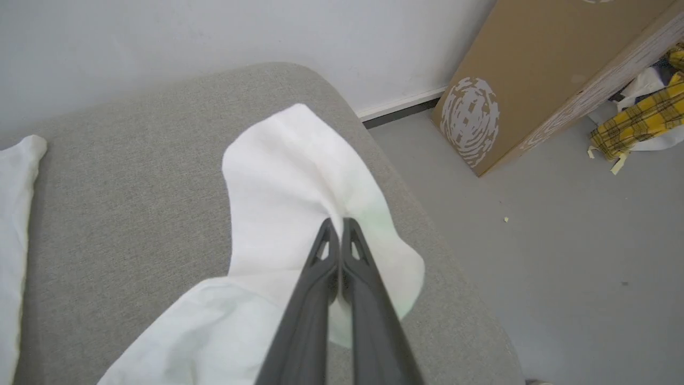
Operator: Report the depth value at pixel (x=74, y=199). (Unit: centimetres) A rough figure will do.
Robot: Around 23 cm.
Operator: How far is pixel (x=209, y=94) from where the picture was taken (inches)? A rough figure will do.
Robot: The depth is 13 in.
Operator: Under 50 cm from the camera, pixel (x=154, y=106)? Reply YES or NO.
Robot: YES
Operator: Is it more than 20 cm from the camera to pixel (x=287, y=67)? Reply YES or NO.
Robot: YES
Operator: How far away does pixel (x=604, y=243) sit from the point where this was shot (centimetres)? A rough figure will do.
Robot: Roughly 64 cm from the viewpoint.
